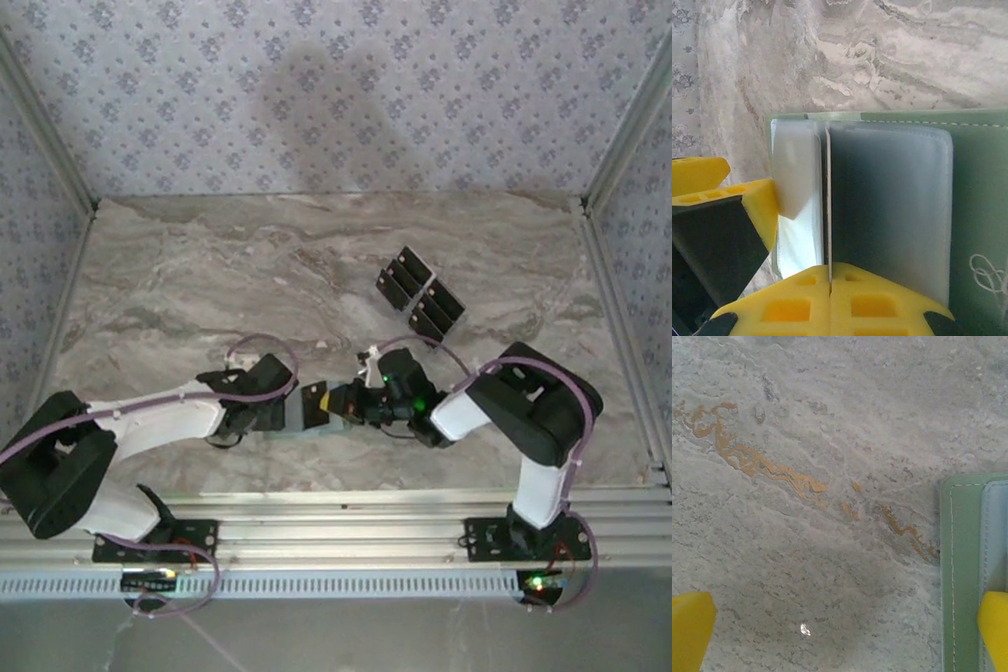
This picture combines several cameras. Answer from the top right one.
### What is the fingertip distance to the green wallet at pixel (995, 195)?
Close to 54 mm.

